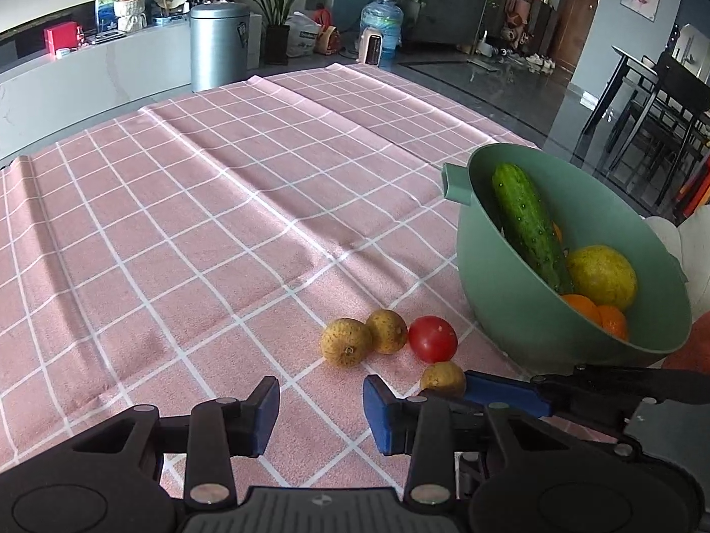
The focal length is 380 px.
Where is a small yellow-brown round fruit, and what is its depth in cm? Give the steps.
Location: (345, 344)
Endpoints: (320, 342), (372, 342)
Span in the image = 372 - 320 = 52 px
True span ≈ 2.7 cm
Distance from the camera = focal length × true span / span in the image = 380 × 2.7 / 52 = 19.7 cm
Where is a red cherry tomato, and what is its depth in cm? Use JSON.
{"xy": [432, 339], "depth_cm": 19.7}
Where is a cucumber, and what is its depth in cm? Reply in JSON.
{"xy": [524, 216], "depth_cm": 22.3}
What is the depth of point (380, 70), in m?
0.59
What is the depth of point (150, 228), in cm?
25.7
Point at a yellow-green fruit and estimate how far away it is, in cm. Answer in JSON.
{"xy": [440, 375], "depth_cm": 17.9}
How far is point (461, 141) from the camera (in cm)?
42.8
